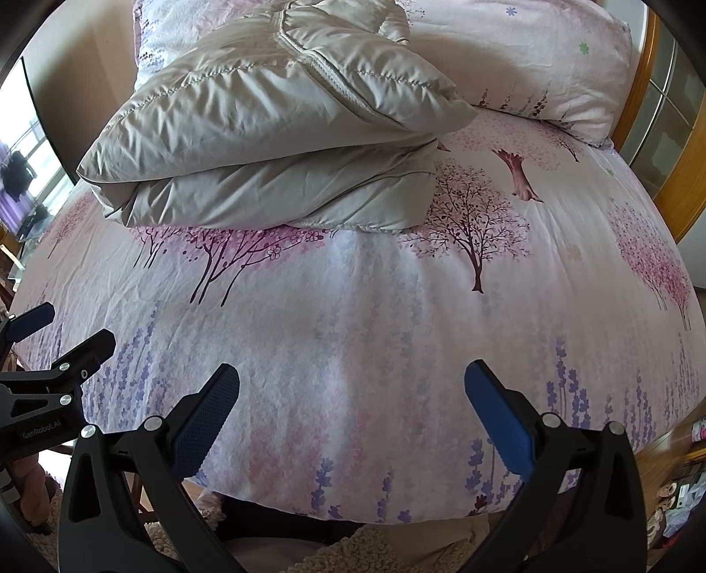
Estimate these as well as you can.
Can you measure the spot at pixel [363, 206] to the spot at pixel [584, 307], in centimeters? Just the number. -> 18.6
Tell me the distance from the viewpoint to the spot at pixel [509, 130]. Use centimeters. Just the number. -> 30.4
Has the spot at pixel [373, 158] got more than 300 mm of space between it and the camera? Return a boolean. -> False
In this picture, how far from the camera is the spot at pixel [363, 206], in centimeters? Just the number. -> 16.8
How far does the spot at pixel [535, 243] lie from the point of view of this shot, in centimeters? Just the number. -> 18.9
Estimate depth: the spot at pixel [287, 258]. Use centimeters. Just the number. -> 17.2
